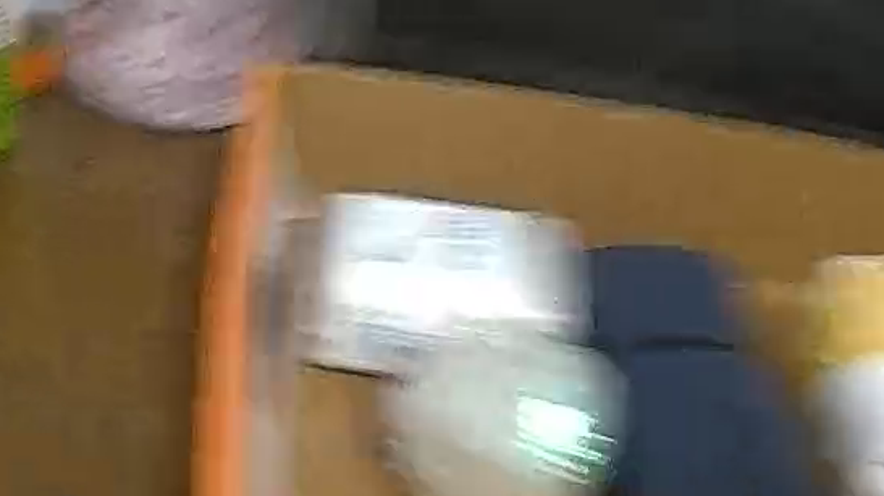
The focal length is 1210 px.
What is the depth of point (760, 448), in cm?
36.7
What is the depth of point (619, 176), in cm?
46.7
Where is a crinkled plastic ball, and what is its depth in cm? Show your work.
Pixel: (508, 440)
Edges: (388, 387), (606, 468)
Span in the image = sqrt((606 - 388)^2 + (468 - 387)^2) = 233 px
True span ≈ 6.7 cm
Depth = focal length * true span / span in the image = 1210 * 6.7 / 233 = 34.8 cm
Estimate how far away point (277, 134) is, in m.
0.427
